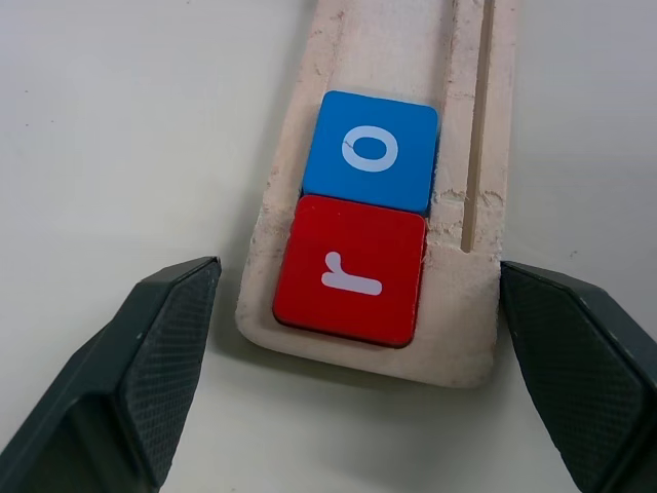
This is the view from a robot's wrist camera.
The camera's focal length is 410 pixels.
(1) What is the distance between the camera and the spot at column 263, row 61, in meters?
Solution: About 0.133 m.
(2) Which sits further from the lens, the spot at column 559, row 197 or the spot at column 536, row 274?
Solution: The spot at column 559, row 197.
(3) Depth to the spot at column 467, row 169, please. Use meters.
Solution: About 0.105 m.
(4) what depth is the spot at column 156, row 279 at
Use meters.
Solution: About 0.076 m.
(5) What's the camera depth reading for the spot at column 485, row 62, in meters?
Solution: About 0.118 m.
(6) Distance from the spot at column 263, row 61 to the spot at column 536, row 274, in meters?
Solution: About 0.106 m.
(7) distance the spot at column 485, row 62 and the spot at column 156, row 279
Use meters.
Solution: About 0.108 m.
(8) Taking depth into account, what's the distance between the spot at column 462, row 69 and the spot at column 559, row 197, in meters?
Solution: About 0.047 m.
